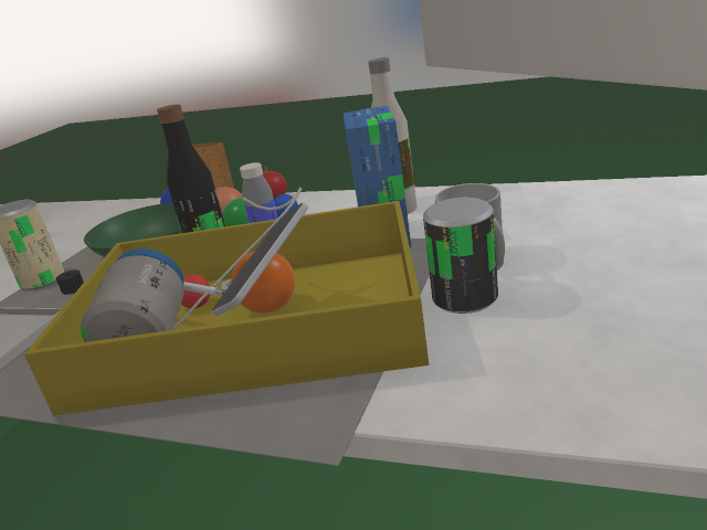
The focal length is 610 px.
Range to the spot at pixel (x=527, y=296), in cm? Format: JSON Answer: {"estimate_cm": 67.7}
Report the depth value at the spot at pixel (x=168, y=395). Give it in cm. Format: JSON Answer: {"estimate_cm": 60.3}
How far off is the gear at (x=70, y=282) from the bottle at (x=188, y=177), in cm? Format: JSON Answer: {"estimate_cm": 24.6}
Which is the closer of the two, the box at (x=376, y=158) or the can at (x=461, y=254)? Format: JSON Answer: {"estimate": "can"}
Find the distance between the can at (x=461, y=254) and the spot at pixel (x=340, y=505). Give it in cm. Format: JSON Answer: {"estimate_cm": 83.7}
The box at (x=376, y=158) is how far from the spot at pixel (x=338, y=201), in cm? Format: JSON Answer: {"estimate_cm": 28.1}
